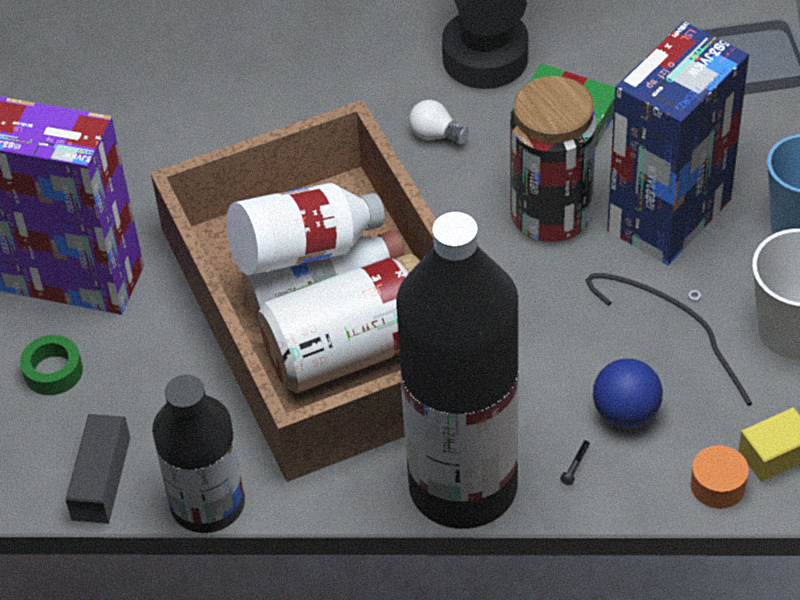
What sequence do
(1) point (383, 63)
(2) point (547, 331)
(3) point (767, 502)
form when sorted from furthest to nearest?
(1) point (383, 63) > (2) point (547, 331) > (3) point (767, 502)

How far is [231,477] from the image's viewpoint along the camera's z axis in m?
1.60

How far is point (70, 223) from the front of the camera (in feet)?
5.56

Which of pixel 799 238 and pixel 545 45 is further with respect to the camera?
pixel 545 45

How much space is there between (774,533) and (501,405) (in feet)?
0.85

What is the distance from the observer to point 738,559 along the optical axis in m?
2.69

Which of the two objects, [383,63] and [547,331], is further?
[383,63]

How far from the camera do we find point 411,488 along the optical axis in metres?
1.63

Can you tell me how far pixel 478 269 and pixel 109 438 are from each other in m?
0.39

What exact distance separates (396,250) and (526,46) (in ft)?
0.91

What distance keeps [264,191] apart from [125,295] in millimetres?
162

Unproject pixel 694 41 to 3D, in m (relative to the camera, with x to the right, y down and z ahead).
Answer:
(0.243, -0.214, 1.701)

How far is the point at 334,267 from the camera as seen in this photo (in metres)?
1.74

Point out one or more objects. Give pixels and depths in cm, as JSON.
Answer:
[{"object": "block", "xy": [98, 468], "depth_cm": 163.6}]

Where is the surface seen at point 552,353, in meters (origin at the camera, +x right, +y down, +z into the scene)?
(0.128, 0.045, 1.731)

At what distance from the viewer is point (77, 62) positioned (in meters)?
1.98

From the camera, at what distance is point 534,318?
1755 millimetres

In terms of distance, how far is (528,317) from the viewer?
5.763 feet
